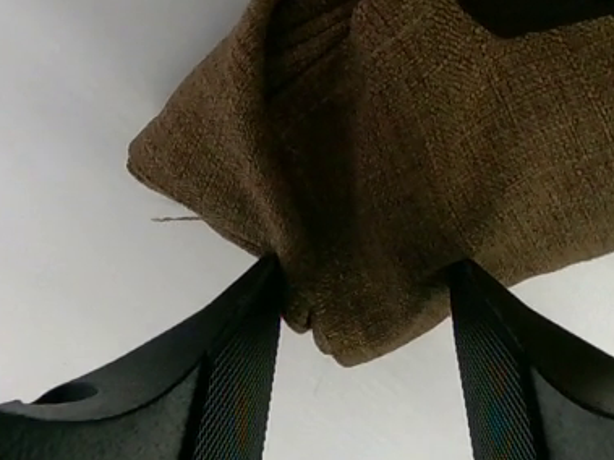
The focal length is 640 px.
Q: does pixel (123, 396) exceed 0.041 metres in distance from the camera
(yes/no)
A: Yes.
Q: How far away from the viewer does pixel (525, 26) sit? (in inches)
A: The camera is 4.3 inches from pixel (525, 26).
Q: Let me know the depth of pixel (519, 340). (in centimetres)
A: That's 9.3 centimetres.
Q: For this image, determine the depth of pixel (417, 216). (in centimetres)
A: Looks like 13.2 centimetres.
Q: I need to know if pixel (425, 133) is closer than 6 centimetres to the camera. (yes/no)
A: No.
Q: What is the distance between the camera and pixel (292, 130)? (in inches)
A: It's about 5.3 inches away.
